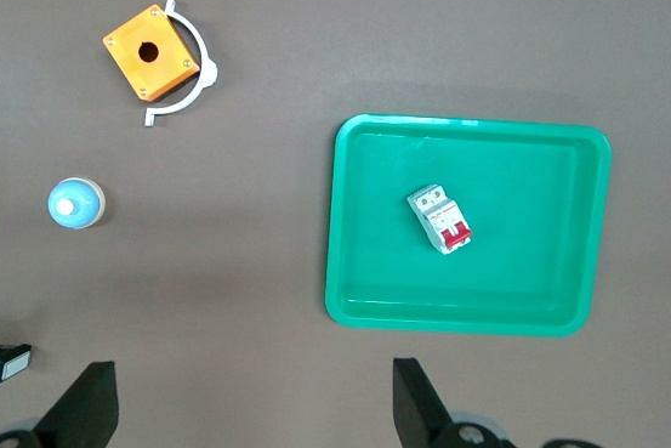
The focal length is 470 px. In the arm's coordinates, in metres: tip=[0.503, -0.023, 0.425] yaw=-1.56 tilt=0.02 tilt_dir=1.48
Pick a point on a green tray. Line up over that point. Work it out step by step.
Green tray: pixel (336, 220)
Going straight down, the gripper lands at: (279, 205)
Offset right in the picture ≈ 0.070 m
Offset up in the picture ≈ -0.016 m
Picture right, in the arm's axes = (cos(yaw), sin(yaw)) = (cos(-1.56), sin(-1.56)) = (0.011, -1.000)
Picture up, in the arm's axes = (-sin(yaw), cos(yaw)) = (1.000, 0.011)
Move = offset right × picture right + offset up × picture up = 0.070 × (0.011, -1.000) + (-0.016) × (1.000, 0.011) = (-0.015, -0.070) m
Goal = tip + move = (0.503, -0.023) + (-0.015, -0.070) = (0.488, -0.093) m
Distance to move = √((-0.015)² + (-0.070)²) = 0.072 m
Lined up before moving (within 0.02 m)? 0.072 ≥ 0.02, so no
